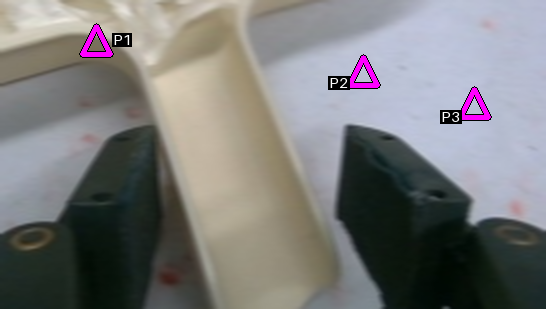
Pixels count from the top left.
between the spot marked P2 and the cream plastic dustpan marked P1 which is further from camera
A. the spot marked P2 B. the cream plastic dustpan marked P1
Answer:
A
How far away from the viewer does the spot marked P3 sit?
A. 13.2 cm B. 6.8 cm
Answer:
A
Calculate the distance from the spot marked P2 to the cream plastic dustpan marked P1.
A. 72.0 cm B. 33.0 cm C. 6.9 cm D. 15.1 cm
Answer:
C
